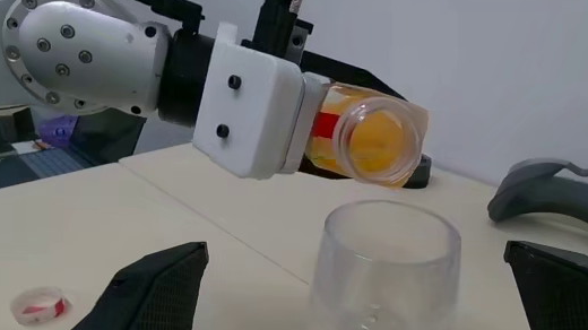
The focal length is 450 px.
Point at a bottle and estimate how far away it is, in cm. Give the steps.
Pixel: (368, 140)
Opposite edges: (314, 121), (421, 149)
Size in pixels = √((421 - 314)² + (149 - 121)²) = 111 px
Physical size ≈ 4.7 cm
Distance from the camera = focal length × physical size / size in pixels = 450 × 4.7 / 111 = 19.1 cm
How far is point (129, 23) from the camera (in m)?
0.205
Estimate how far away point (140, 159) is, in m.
0.722
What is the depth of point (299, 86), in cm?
17.3
